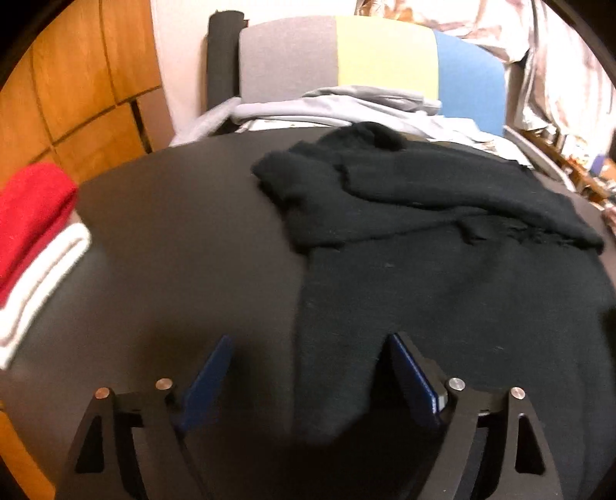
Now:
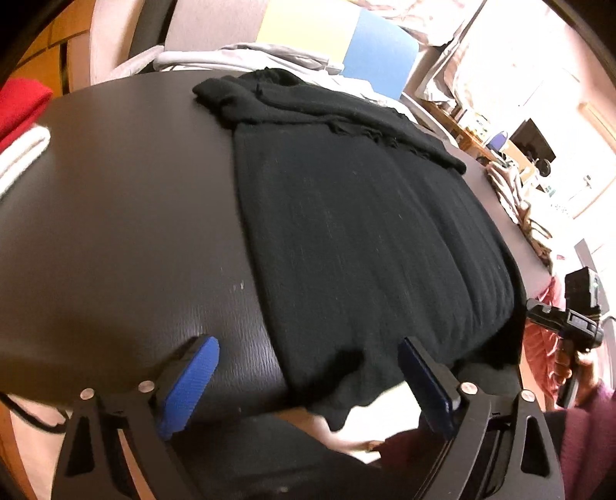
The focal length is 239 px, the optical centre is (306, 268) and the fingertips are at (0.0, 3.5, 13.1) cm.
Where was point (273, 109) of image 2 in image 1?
[369, 205]
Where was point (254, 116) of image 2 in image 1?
[337, 233]
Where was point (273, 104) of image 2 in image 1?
[368, 196]
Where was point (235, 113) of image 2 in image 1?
[305, 229]
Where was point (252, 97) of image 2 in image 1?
[335, 186]
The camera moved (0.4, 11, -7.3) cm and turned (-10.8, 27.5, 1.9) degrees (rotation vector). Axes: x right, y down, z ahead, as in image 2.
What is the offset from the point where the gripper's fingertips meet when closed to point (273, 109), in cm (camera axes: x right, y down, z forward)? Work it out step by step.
Same point in image 1: (369, 205)
Lens distortion: too large to triangulate
Estimated depth ~ 23.0 cm
Right of the camera ~ -3.8 cm
Down from the camera ~ -18.6 cm
Offset = (right, down, depth) - fingertips = (-3.8, -18.6, 23.0) - (0.0, 3.5, 13.1) = (-3.8, -22.1, 9.9) cm
Between the fingers? no
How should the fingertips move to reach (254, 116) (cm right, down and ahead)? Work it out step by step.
Same point in image 1: (337, 233)
Lens distortion: too large to triangulate
Estimated depth ~ 21.3 cm
Right of the camera ~ -5.5 cm
Down from the camera ~ -16.3 cm
Offset = (right, down, depth) - fingertips = (-5.5, -16.3, 21.3) - (0.0, 3.5, 13.1) = (-5.5, -19.8, 8.2) cm
Between the fingers? no
